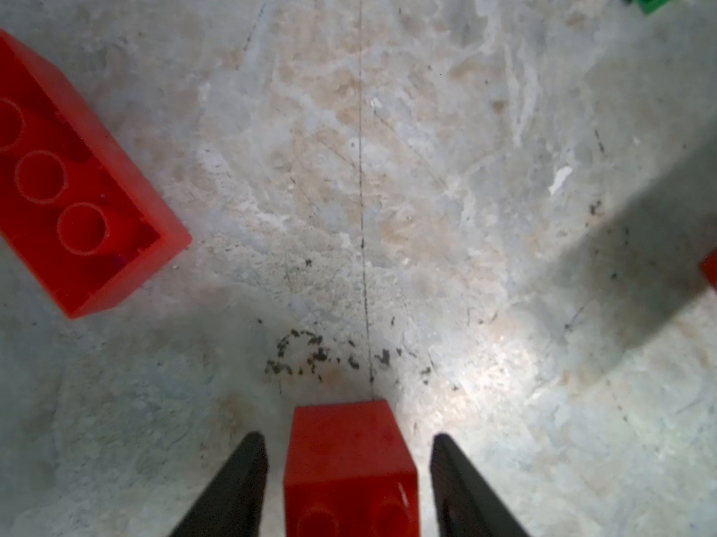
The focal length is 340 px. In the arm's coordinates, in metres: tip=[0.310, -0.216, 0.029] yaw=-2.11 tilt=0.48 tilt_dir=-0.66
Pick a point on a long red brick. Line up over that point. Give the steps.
Long red brick: pixel (42, 173)
Where the gripper would land: (347, 443)
Offset right in the picture: about -0.076 m
Offset up in the picture: about 0.069 m
Picture right, in the arm's axes = (cos(yaw), sin(yaw)) = (cos(-2.11), sin(-2.11)) = (-0.513, -0.858)
Picture up, in the arm's axes = (-sin(yaw), cos(yaw)) = (0.858, -0.513)
Move = offset right * picture right + offset up * picture up = -0.076 * (-0.513, -0.858) + 0.069 * (0.858, -0.513) = (0.098, 0.030) m
Goal = tip + move = (0.310, -0.216) + (0.098, 0.030) = (0.408, -0.186) m
Distance to move = sqrt(0.098^2 + 0.030^2) = 0.102 m
Already lined up (within 0.02 m)? 0.102 >= 0.02, so no
